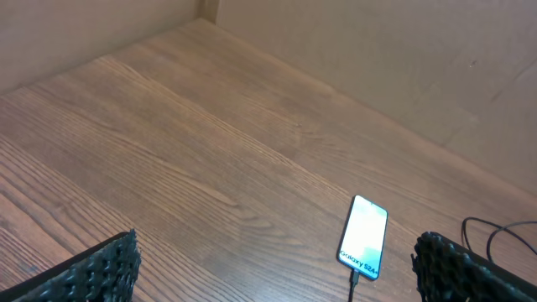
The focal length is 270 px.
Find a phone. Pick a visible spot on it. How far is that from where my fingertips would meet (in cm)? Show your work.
Where the fingertips would meet: at (266, 248), depth ≈ 9.5 cm
Phone: at (364, 234), depth ≈ 50.5 cm
Ahead = object depth - fingertip depth = 50.5 - 9.5 = 41.0 cm
Right of the fingertips ≈ 17.8 cm
Down from the fingertips ≈ 12.0 cm
Straight-line distance = √(ahead² + right² + down²) = √(41.0² + 17.8² + 12.0²) = 46.3 cm
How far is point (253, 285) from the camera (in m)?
0.40
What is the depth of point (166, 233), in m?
0.41
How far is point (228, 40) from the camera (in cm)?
85.2
